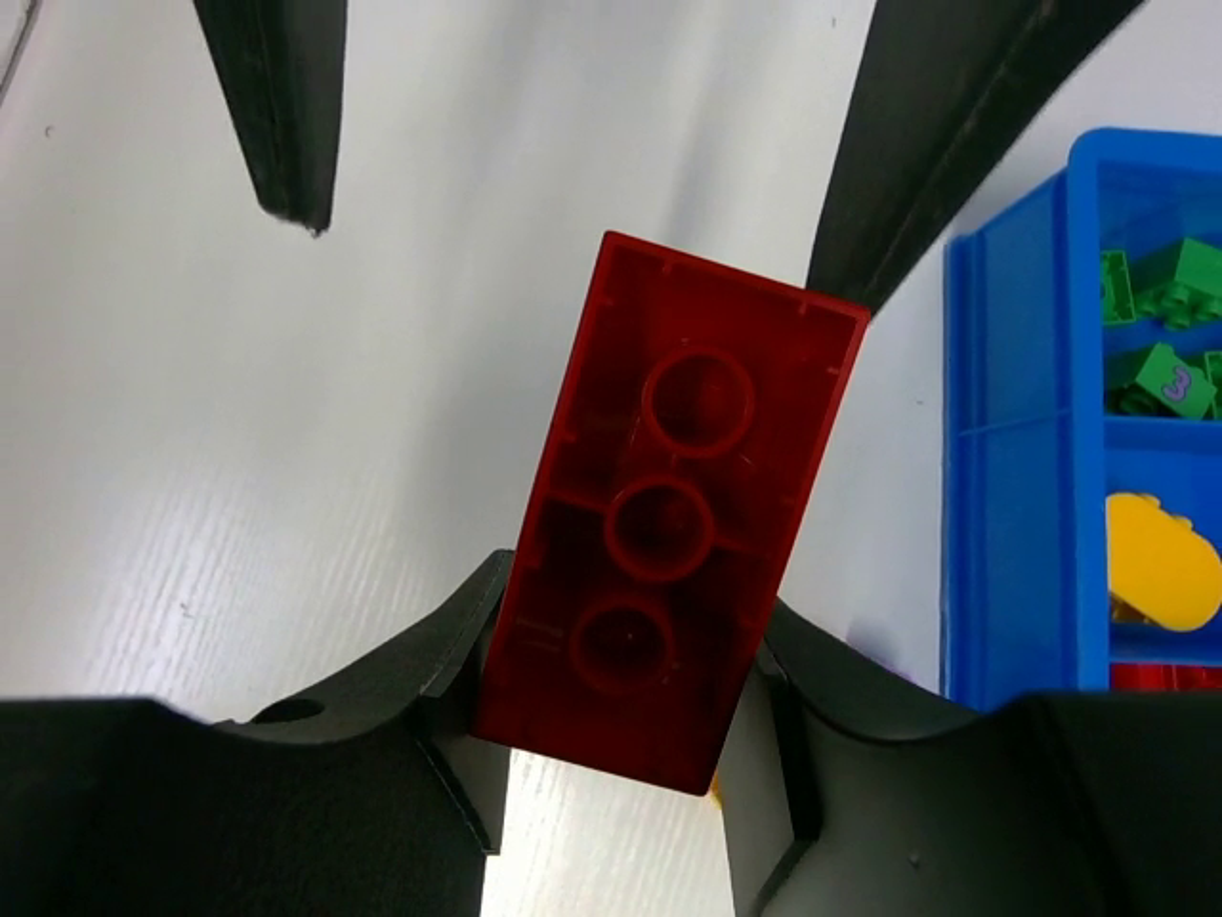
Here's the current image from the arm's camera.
How far away from the viewer does the red lego seen at [669, 516] sit? No need to be exact.

9 cm

Does the width of the red lego seen at [669, 516] exceed 6.6 cm?

Nope

Tell me the actual length of the red lego seen at [669, 516]. No need to be exact.

6 cm

